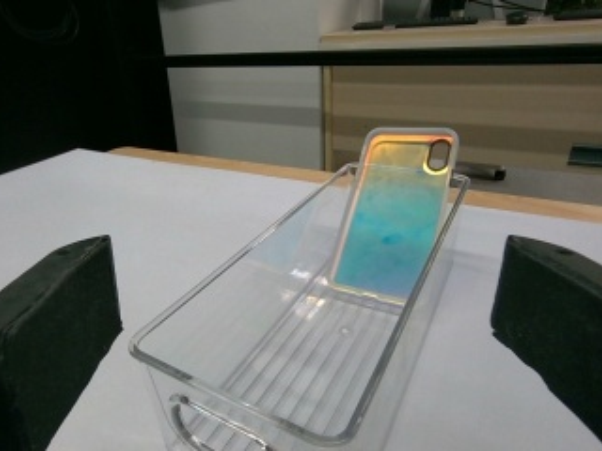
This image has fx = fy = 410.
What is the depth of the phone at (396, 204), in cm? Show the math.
True span ≈ 14.3 cm
Edges: (372, 295), (418, 128)
Span in the image = sqrt((418 - 372)^2 + (295 - 128)^2) = 173 px
Depth = focal length * true span / span in the image = 410 * 14.3 / 173 = 33.9 cm
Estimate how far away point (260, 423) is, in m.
0.140
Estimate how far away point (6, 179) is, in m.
0.617
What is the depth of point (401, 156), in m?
0.335
